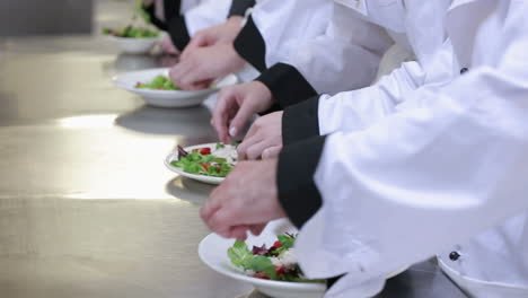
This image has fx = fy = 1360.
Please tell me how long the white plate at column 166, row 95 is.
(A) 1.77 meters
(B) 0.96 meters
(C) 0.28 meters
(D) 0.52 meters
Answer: (C)
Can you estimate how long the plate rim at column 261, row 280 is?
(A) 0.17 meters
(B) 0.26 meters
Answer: (B)
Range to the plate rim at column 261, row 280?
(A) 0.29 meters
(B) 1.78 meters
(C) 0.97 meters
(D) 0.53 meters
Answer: (B)
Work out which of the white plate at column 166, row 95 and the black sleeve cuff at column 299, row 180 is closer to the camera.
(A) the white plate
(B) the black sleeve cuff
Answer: (B)
